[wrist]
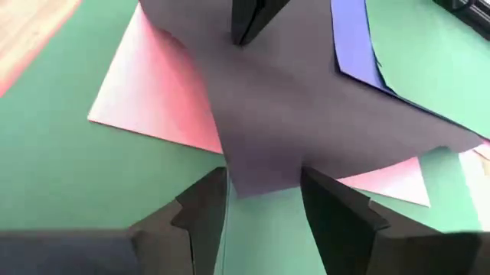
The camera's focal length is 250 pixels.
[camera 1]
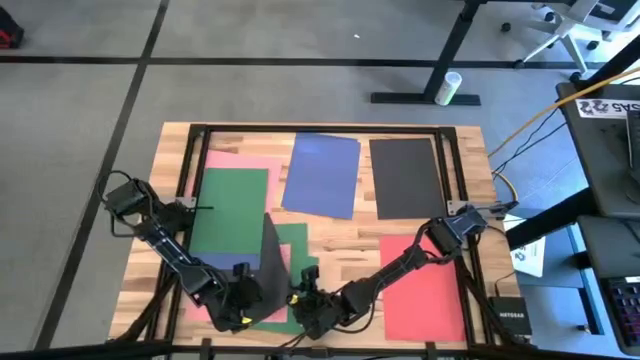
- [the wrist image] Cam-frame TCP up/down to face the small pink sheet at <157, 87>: up
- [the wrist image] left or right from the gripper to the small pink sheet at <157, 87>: left
